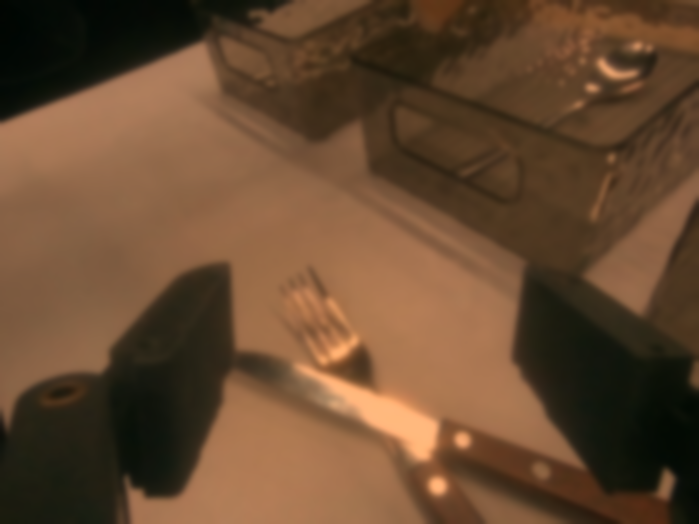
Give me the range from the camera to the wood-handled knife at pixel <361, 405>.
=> 196 mm
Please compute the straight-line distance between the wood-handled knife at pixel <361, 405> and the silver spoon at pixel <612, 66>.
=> 290 mm
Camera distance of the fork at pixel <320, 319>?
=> 237 mm
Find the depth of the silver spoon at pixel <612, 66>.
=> 327 mm
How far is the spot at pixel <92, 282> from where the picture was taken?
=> 278 mm
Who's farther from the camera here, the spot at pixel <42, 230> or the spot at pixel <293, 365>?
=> the spot at pixel <42, 230>
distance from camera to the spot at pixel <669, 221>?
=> 253 mm
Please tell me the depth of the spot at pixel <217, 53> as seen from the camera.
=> 390 mm
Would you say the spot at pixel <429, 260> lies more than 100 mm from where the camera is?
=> yes
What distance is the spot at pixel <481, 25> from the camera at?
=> 323 mm
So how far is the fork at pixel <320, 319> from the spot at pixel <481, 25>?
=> 232 mm
